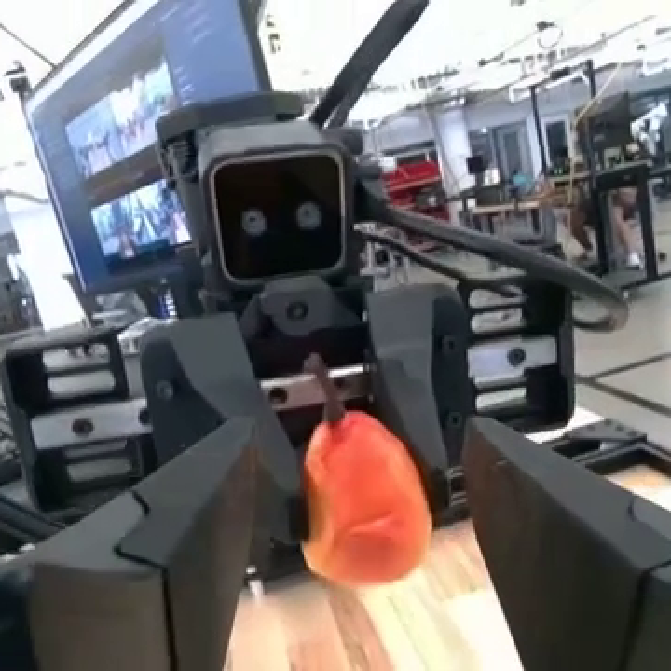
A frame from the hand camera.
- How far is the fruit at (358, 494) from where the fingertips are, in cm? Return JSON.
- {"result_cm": 1.0}
